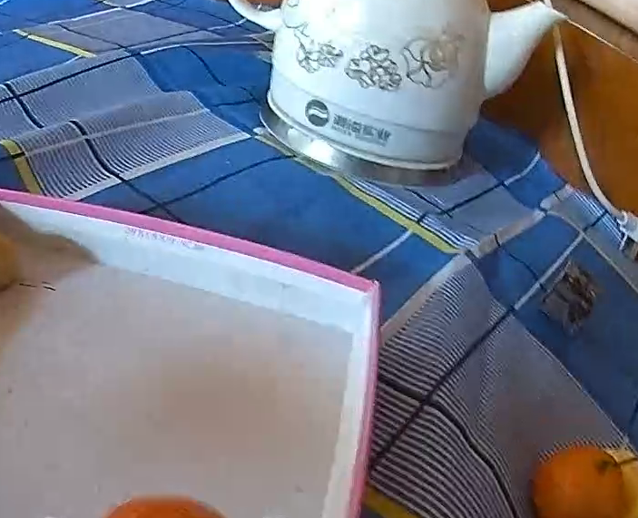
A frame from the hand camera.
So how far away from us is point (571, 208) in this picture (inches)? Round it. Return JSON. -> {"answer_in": 17}
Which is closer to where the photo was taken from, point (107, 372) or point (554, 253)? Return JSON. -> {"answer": "point (107, 372)"}
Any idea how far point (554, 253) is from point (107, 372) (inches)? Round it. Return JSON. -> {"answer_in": 12}
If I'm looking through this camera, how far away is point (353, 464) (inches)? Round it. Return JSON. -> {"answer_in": 6}
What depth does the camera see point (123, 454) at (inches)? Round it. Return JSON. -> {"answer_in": 7}
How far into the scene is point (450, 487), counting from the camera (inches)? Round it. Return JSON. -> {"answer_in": 7}
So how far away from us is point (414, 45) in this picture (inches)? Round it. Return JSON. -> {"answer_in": 13}
